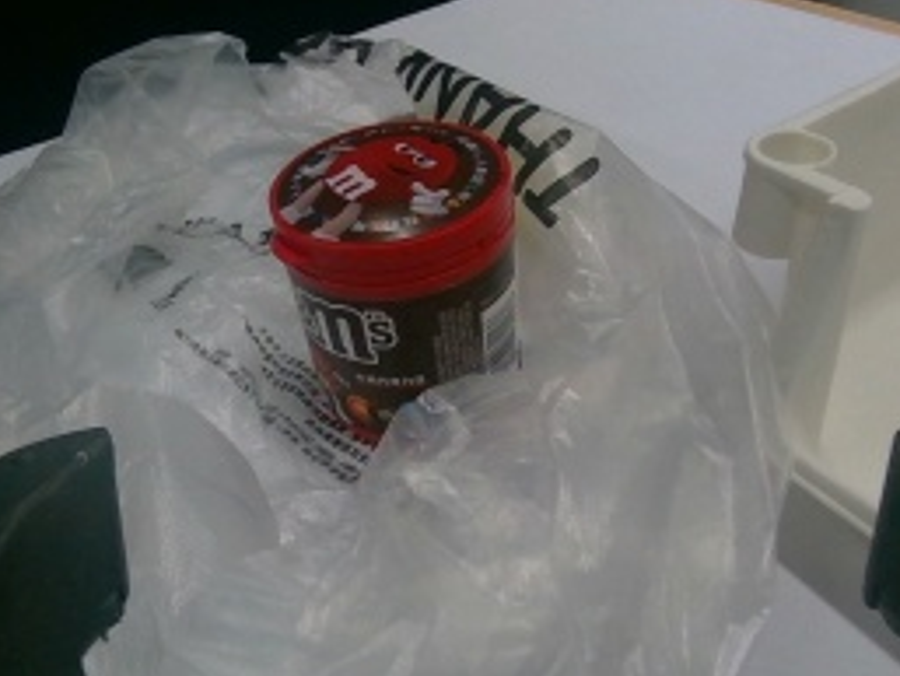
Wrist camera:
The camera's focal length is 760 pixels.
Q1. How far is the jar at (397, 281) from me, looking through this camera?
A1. That's 18.4cm.

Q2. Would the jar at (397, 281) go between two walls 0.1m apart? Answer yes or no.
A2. yes

